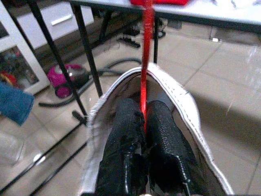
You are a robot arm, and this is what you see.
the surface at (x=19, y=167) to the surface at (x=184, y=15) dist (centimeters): 103.8
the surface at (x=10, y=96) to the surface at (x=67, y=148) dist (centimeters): 54.9
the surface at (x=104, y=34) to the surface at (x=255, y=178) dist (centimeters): 95.4
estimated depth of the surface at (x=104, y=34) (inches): 30.5
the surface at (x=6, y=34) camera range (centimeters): 96.4
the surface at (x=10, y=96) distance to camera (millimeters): 458
